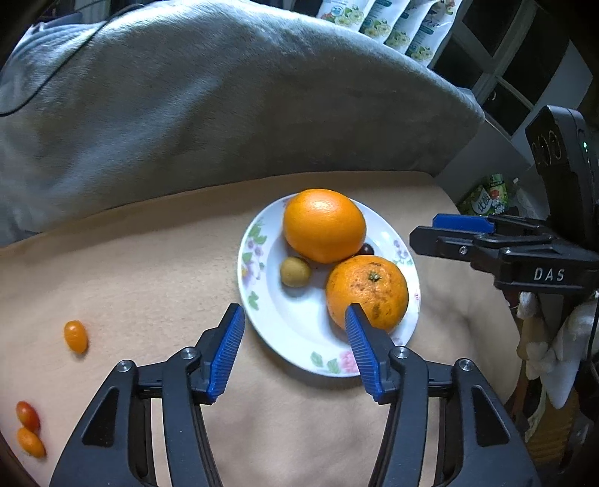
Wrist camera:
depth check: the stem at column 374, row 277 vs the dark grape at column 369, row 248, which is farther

the dark grape

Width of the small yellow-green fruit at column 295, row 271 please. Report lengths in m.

0.026 m

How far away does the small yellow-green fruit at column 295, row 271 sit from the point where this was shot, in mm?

184 mm

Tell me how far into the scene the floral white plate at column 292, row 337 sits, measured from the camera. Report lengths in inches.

6.4 in

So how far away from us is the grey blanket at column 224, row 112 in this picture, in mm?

143 mm

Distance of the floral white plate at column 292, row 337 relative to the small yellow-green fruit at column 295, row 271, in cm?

5.2 cm

